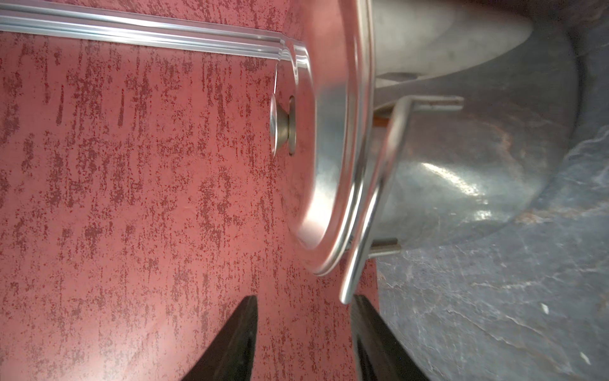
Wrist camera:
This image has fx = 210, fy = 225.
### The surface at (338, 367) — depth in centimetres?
I'd say 41.3 cm.

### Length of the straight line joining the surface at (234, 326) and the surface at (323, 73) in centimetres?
Around 12.0 cm.

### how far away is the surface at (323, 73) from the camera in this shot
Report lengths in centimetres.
Close to 12.1 cm.

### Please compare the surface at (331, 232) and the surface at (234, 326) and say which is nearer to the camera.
the surface at (234, 326)

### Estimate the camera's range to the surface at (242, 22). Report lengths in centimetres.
Its depth is about 39.4 cm.

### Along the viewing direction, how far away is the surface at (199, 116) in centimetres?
Roughly 39.9 cm.

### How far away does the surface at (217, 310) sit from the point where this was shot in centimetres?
Around 37.7 cm.

